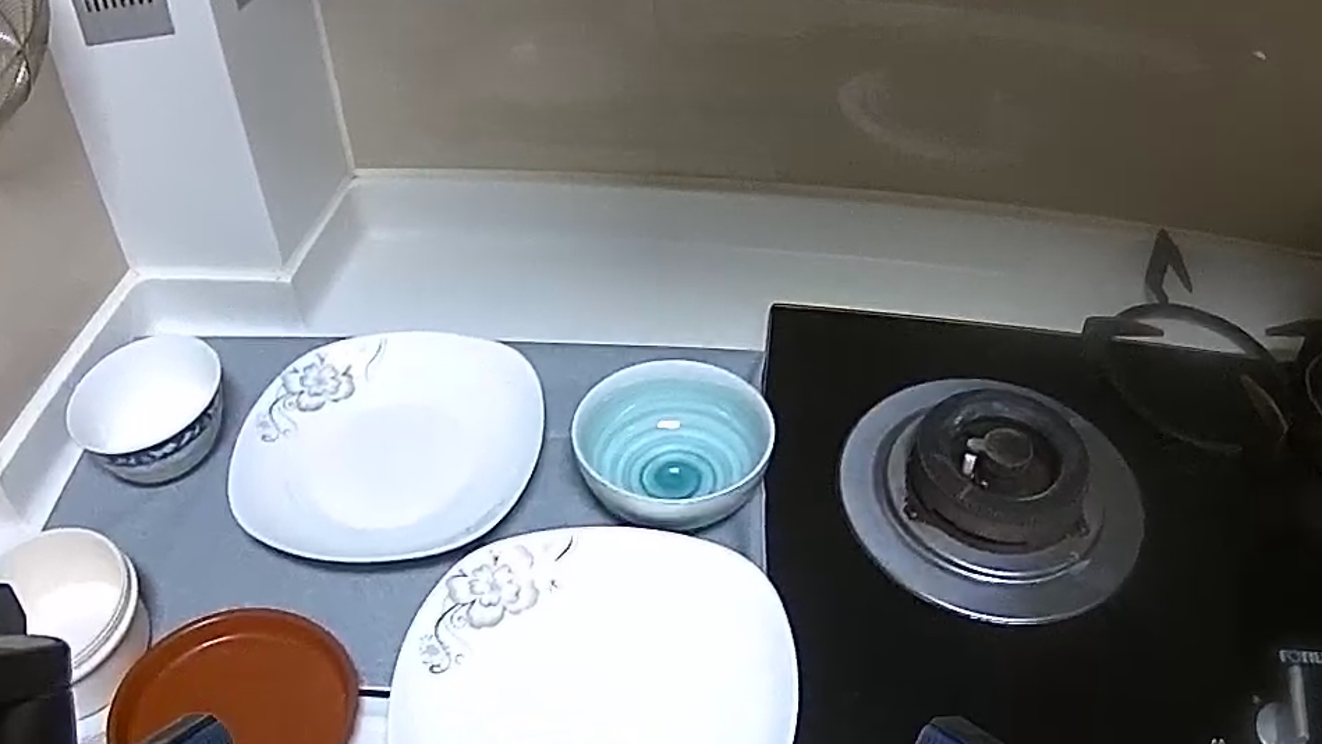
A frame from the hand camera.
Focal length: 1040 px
Q1. Compared to the brown plate located at (x=276, y=679), does the pale blue bowl located at (x=670, y=440) lie to the left or the right in this wrist-camera image?
1: left
2: right
A1. 2

Q2. Moving the pale blue bowl located at (x=670, y=440) horizontally to reach the white bowl located at (x=144, y=408): right or left?
1: right
2: left
A2. 2

Q3. Looking from the pale blue bowl located at (x=670, y=440) in the image, is the brown plate located at (x=276, y=679) up or down?
1: up
2: down
A3. 2

Q4. width of the pale blue bowl located at (x=670, y=440) more than 8 cm?
1: No
2: Yes
A4. 2

Q5. The white bowl located at (x=144, y=408) remains still. In the picture, must the brown plate located at (x=276, y=679) travel down or up to get to it?
1: up
2: down
A5. 1

